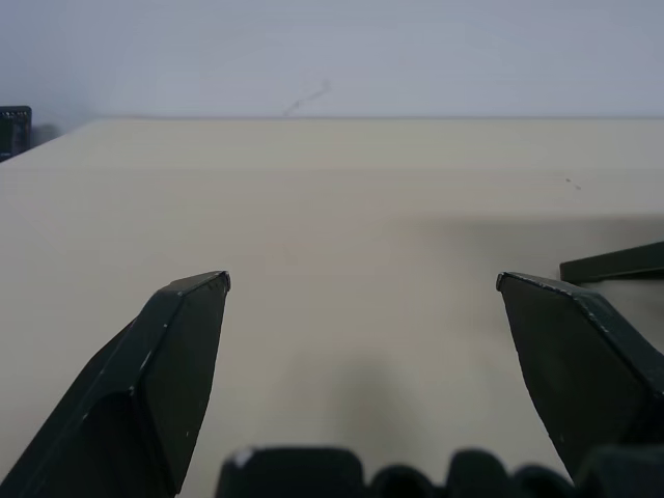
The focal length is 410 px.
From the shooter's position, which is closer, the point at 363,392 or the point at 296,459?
the point at 296,459

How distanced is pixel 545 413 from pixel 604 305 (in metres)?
0.03

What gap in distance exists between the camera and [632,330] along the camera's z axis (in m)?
0.07

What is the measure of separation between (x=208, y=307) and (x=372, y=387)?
0.289ft

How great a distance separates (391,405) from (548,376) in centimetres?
7.5

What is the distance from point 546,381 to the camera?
81 millimetres

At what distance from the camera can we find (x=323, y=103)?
0.50 m

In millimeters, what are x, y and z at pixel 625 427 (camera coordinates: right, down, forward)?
(45, 27, 62)

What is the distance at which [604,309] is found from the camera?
0.234 feet

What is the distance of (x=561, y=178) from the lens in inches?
13.70

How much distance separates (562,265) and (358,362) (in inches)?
5.56

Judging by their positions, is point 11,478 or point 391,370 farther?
point 391,370

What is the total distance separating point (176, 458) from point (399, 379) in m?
0.10

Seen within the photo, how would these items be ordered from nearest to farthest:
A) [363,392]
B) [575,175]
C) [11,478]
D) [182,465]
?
[11,478] < [182,465] < [363,392] < [575,175]

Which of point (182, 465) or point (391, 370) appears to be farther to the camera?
point (391, 370)

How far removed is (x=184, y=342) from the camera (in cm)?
7.3

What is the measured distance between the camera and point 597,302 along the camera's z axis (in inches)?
2.87

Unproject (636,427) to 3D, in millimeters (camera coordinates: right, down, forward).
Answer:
(46, 27, 61)

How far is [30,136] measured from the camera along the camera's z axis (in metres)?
0.57

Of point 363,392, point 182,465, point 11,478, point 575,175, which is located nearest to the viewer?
point 11,478

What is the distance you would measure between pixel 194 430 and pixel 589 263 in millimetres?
208

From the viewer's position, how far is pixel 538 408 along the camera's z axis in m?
0.08

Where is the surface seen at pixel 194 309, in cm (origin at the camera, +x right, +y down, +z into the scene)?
(-2.6, 1.1, 7.8)
